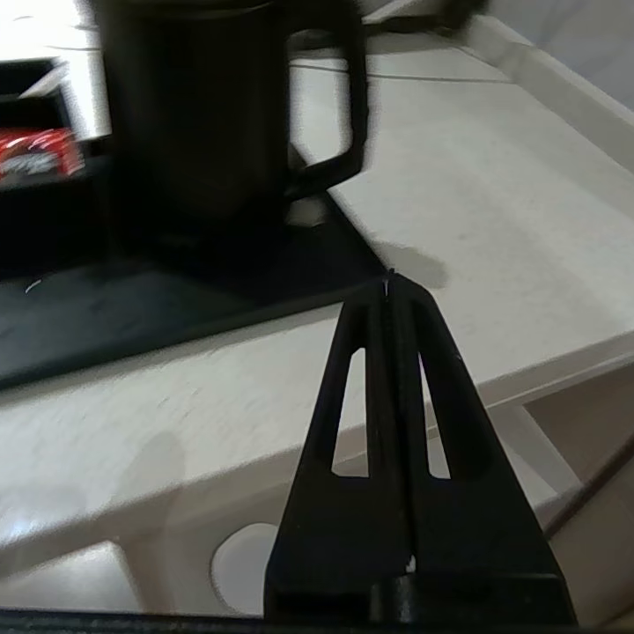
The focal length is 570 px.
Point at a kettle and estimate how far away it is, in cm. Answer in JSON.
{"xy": [192, 51], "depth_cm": 30.1}
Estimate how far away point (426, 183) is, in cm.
52.6
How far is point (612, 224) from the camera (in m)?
0.524
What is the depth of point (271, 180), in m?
0.388
